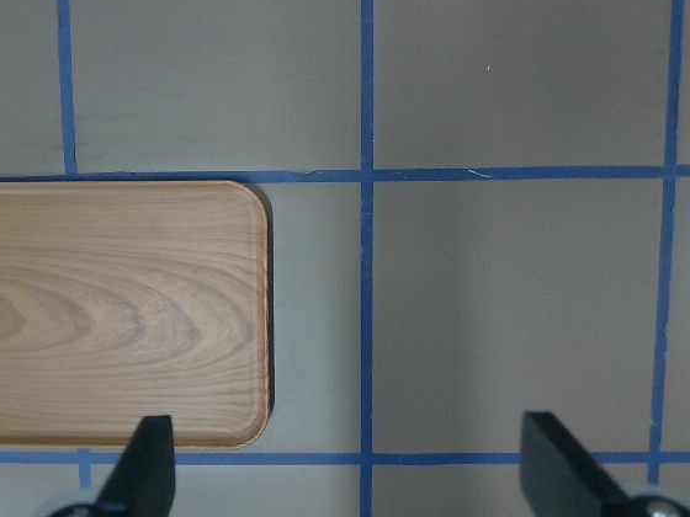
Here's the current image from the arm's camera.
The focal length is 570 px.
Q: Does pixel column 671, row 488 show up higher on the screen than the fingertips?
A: no
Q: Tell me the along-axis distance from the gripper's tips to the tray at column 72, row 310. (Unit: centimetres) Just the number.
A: 31.6
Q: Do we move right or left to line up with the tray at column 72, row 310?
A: left
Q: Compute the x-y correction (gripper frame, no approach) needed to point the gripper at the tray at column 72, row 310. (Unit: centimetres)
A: left 20.6, then down 5.2
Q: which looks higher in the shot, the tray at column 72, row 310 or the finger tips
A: the tray at column 72, row 310
